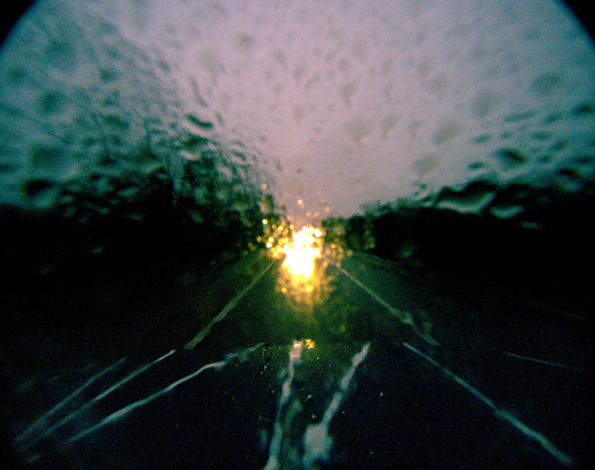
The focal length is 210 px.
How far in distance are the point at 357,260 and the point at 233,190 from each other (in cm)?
4681

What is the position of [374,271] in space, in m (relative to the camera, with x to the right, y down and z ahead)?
(3.46, 1.56, 9.46)

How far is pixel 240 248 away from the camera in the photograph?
23.2 metres

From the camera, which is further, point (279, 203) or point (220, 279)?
point (279, 203)

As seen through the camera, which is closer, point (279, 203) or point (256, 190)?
point (256, 190)

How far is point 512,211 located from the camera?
37.2 feet

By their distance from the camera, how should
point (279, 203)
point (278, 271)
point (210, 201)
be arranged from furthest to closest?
1. point (279, 203)
2. point (210, 201)
3. point (278, 271)

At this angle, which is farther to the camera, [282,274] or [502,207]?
[502,207]

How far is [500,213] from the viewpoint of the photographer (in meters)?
10.9

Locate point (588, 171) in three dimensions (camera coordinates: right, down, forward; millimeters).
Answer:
(19535, -4458, 14086)

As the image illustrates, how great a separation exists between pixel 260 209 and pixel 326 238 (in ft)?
95.6

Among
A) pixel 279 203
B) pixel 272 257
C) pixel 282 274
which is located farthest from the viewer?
pixel 279 203

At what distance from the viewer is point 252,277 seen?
9.09 metres

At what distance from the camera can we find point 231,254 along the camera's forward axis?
64.1 ft

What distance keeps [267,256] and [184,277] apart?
919cm

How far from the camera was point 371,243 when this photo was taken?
27.5 meters

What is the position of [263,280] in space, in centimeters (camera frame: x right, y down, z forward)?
(-134, 166, 802)

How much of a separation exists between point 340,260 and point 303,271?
14.8 ft

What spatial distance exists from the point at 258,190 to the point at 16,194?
49735 millimetres

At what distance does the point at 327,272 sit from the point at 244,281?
11.7 ft

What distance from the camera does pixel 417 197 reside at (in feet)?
113

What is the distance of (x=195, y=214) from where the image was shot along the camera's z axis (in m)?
35.0

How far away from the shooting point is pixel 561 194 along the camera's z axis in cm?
1632
